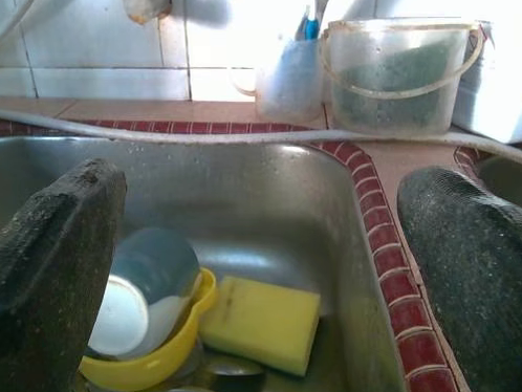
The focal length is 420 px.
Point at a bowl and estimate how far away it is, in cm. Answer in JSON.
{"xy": [125, 376], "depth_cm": 29.4}
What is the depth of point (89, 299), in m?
0.078
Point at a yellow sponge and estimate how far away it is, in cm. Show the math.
Location: (262, 322)
Opposite edges: (209, 310), (314, 336)
Apparent size = √((314 − 209)² + (336 − 310)²) = 108 px
Physical size ≈ 8.7 cm
Depth = focal length × physical size ÷ apparent size = 420 × 8.7 ÷ 108 = 33.8 cm
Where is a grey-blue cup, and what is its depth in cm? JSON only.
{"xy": [153, 280], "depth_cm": 28.3}
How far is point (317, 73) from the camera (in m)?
0.374
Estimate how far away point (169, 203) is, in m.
0.423
